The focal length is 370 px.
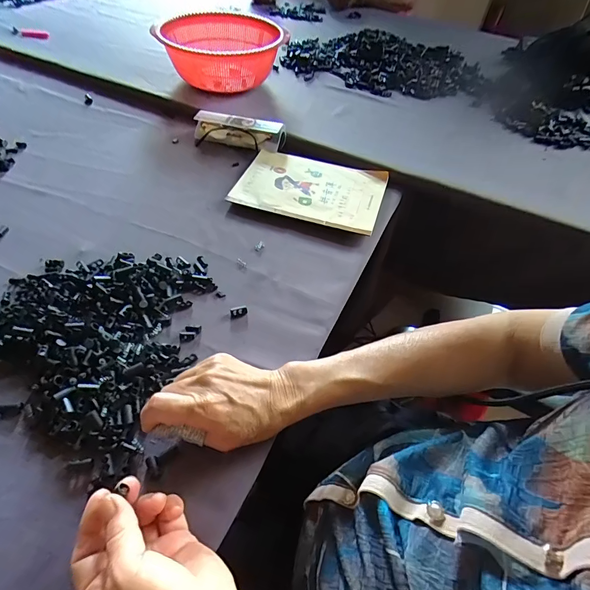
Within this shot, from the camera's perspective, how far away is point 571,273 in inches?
22.83

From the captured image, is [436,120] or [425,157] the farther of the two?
[425,157]

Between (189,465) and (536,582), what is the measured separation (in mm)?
245

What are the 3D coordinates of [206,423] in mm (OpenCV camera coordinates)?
(-67, 97, 281)

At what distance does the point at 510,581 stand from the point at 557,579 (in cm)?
2.3

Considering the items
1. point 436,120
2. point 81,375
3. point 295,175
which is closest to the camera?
point 81,375

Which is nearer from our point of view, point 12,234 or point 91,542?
point 91,542

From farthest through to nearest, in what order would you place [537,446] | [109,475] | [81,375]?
[81,375]
[109,475]
[537,446]

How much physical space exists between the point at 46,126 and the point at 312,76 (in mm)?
535

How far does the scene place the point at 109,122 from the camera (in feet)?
2.240

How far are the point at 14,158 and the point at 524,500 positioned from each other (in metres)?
0.759

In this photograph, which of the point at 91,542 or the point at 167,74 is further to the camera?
the point at 167,74

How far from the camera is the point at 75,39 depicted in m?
0.887

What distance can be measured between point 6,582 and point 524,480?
0.356 m

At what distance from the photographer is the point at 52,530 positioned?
27.8 centimetres

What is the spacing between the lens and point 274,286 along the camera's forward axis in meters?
0.444

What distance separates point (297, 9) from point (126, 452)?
134.5 centimetres

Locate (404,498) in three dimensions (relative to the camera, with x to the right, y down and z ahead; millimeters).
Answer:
(82, 152, 279)

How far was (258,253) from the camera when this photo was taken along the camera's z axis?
47.7cm

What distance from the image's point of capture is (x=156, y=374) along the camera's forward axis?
1.160 feet

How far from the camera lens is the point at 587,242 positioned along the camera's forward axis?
0.522 metres

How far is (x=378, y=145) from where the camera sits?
2.689ft

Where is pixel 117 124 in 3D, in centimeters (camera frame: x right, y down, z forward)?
(-32.2, -30.9, 67.7)
